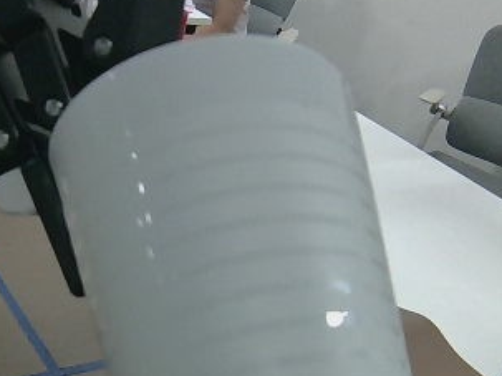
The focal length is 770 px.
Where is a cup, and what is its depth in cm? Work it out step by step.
Position in the image: (207, 159)
Edge pixels: (95, 312), (379, 235)
Size in pixels = √((379 − 95)² + (312 − 235)²) = 294 px
True size ≈ 7.4 cm
Distance from the camera = focal length × true size ÷ size in pixels = 770 × 7.4 ÷ 294 = 19.4 cm
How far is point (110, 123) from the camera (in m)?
0.19
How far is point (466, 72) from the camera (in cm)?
280.3
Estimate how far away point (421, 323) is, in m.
0.81
